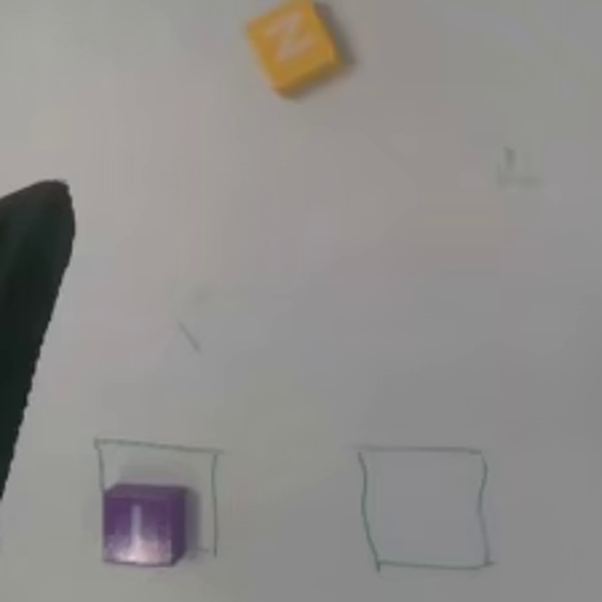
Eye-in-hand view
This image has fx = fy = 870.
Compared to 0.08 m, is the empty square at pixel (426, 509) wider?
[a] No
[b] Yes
[a]
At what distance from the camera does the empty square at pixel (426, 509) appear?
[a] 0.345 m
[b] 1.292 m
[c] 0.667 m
[a]
